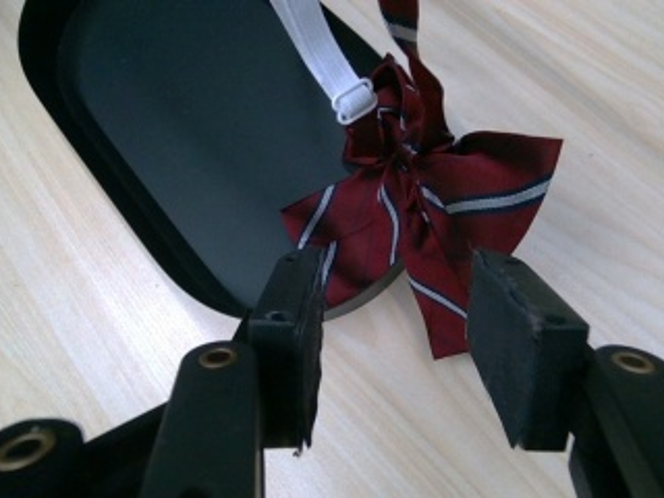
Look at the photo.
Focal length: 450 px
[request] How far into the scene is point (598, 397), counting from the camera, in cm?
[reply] About 6.2 centimetres.
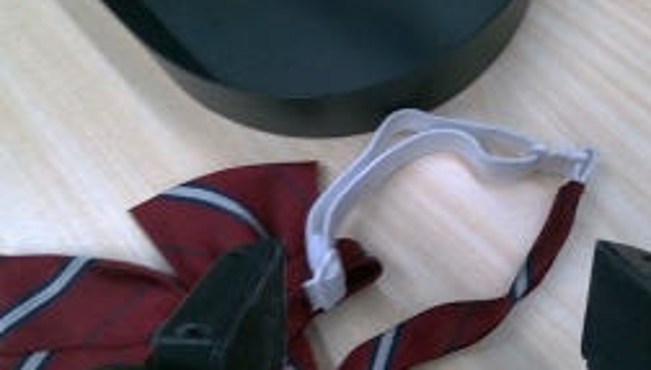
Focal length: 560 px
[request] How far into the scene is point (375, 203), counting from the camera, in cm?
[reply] About 18.3 centimetres.
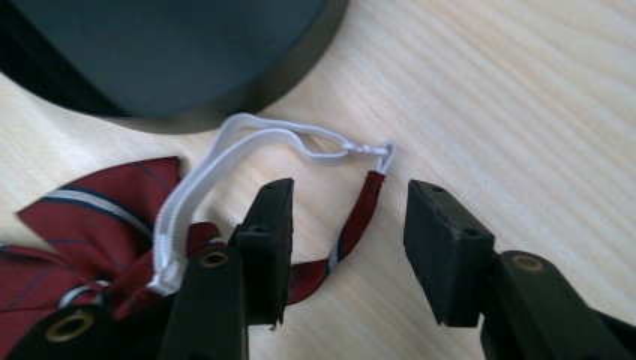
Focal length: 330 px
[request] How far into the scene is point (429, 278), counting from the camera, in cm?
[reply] About 8.4 centimetres.
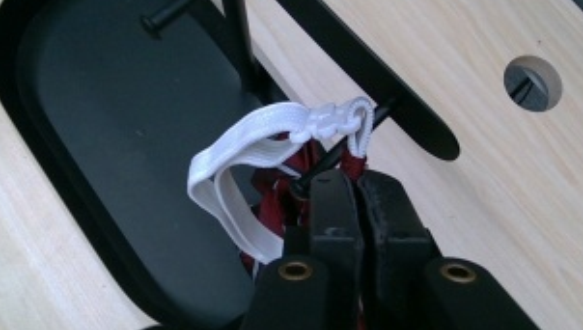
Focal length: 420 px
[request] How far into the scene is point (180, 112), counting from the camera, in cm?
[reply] About 31.1 centimetres.
